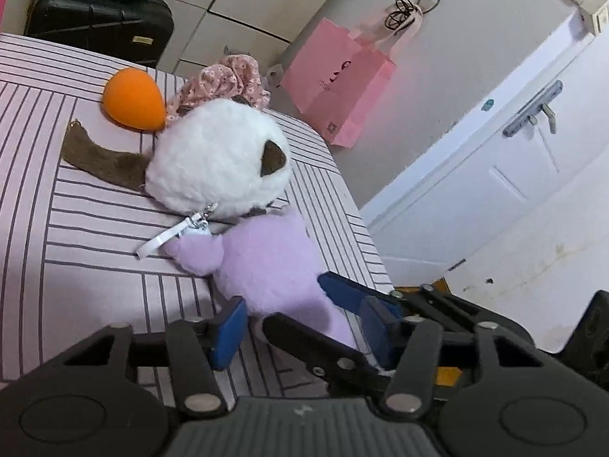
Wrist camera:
If the image is covered over from the bottom upward, is the purple plush toy hidden before the white plush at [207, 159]? Format: JSON -> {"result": "yes"}
Pulling the white plush toward the side edge of the photo it's farthest from: left or right? Format: JSON -> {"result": "right"}
